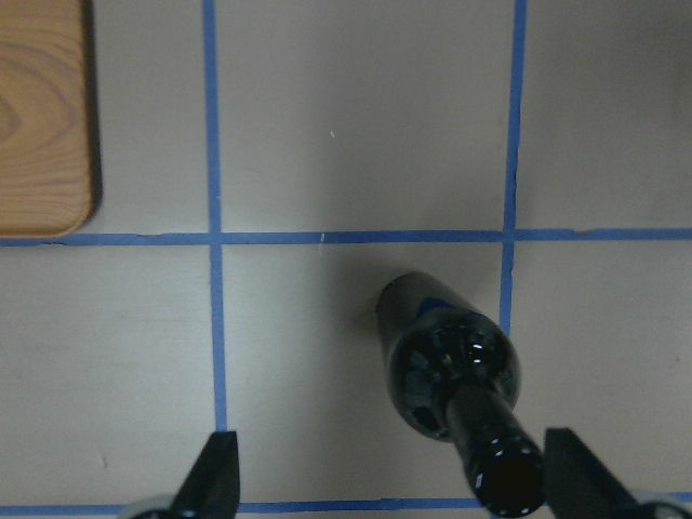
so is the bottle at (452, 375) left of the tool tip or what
Nope
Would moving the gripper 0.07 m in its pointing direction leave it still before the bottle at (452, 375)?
Yep
